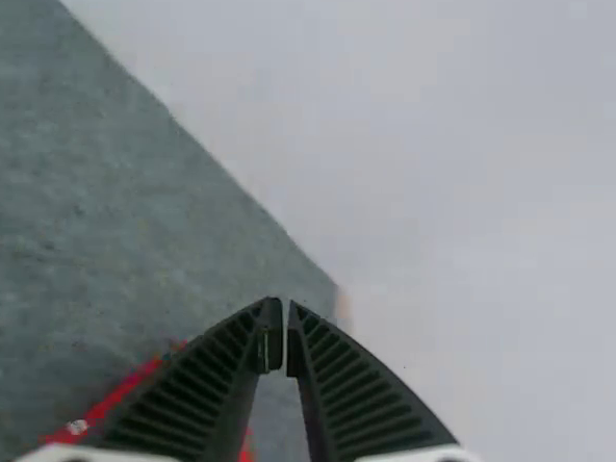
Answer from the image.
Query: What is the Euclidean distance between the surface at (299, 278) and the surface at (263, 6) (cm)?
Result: Estimated: 36.3cm.
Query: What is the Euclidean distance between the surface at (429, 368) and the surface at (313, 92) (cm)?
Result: Estimated: 39.2cm.
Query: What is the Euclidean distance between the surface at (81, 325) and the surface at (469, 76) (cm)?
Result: Estimated: 44.0cm.
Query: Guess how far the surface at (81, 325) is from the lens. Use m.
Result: The camera is 0.399m from the surface at (81, 325).
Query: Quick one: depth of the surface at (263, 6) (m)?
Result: The depth is 0.484m.
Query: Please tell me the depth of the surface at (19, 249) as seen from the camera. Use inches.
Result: Close to 14.9in.
